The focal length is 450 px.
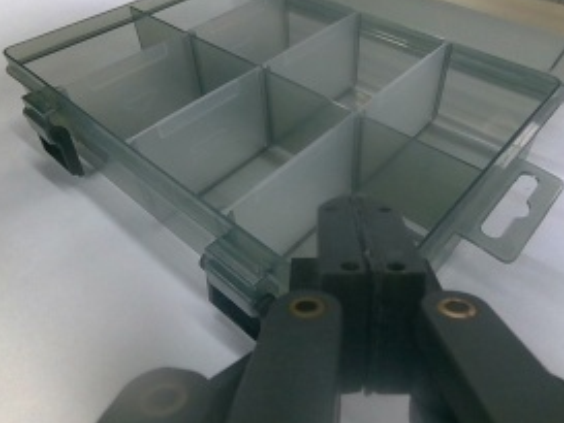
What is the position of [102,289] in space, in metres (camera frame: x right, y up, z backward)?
(-0.063, -0.027, -0.162)

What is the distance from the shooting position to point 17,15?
1.073ft

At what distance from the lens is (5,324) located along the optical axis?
0.510ft

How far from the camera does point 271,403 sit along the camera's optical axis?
5.1cm

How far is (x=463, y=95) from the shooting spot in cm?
19.4

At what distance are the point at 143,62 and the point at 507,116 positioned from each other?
0.158 meters

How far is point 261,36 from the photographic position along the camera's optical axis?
9.22 inches

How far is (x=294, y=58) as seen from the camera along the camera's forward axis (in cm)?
19.1

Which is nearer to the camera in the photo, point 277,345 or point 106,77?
point 277,345

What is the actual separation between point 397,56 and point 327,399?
0.188 metres

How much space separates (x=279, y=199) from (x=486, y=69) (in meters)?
0.106

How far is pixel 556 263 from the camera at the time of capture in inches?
6.08

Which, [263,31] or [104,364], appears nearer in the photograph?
[104,364]

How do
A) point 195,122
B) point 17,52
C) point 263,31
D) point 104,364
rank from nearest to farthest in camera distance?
point 104,364 < point 195,122 < point 17,52 < point 263,31

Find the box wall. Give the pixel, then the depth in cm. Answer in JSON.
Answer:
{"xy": [290, 240], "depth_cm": 16.0}

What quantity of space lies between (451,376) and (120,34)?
0.223 meters

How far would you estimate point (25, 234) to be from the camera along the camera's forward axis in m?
0.183

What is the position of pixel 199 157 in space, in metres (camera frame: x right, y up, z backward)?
(-0.032, 0.021, -0.177)
